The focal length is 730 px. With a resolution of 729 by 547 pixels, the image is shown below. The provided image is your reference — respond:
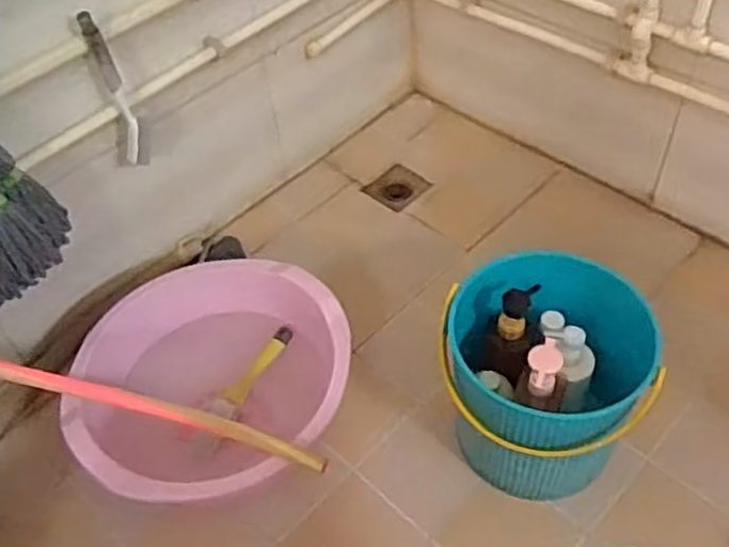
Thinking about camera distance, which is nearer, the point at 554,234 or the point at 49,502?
the point at 49,502

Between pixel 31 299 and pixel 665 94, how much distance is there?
41.33 inches

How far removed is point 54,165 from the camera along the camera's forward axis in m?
1.011

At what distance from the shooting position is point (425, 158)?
1.530 meters

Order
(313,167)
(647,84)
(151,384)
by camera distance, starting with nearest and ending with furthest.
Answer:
1. (151,384)
2. (647,84)
3. (313,167)

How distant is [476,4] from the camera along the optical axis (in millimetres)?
1371

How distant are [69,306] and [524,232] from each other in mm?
796

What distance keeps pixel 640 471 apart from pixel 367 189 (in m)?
0.748

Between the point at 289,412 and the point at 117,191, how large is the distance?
1.413 feet

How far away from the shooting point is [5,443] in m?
1.085

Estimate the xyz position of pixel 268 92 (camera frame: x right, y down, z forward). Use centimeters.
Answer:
(-17.4, -32.8, 131.8)

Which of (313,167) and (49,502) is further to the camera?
(313,167)

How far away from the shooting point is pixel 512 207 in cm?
138.7

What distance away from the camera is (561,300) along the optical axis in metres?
1.014

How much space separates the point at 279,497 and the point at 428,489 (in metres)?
0.215

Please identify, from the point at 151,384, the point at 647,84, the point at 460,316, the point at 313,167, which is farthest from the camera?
the point at 313,167

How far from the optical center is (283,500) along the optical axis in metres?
1.033

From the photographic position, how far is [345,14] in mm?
1368

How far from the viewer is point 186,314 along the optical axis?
1.102 m

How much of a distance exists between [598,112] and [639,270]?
306 mm

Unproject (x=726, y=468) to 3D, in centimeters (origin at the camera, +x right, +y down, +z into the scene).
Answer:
(51.3, 27.6, 103.1)

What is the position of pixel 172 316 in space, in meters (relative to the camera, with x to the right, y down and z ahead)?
(-0.288, 0.065, 1.090)

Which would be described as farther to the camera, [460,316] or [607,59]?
[607,59]
